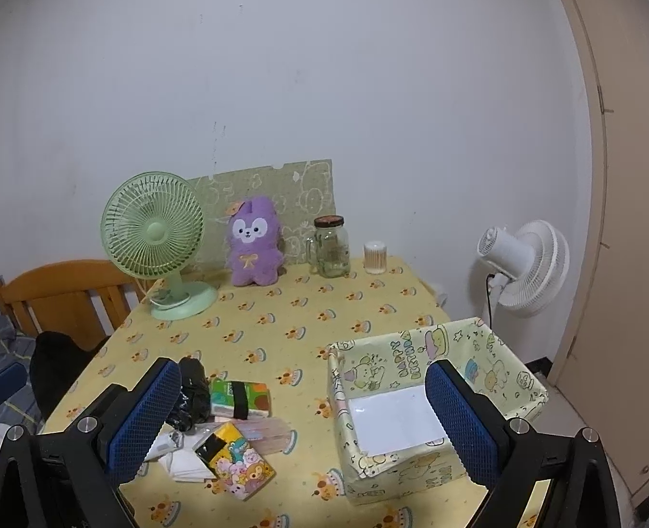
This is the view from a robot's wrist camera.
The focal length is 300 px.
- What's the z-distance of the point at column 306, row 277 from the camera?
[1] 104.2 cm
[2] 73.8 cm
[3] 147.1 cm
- 2
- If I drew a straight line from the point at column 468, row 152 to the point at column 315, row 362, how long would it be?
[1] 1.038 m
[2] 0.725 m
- 2
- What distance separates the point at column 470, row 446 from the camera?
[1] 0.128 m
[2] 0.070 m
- 2
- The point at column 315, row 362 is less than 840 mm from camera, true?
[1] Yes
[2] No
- 1
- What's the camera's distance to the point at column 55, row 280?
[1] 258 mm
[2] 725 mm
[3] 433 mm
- 2
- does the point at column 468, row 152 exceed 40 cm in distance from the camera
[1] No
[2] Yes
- 2
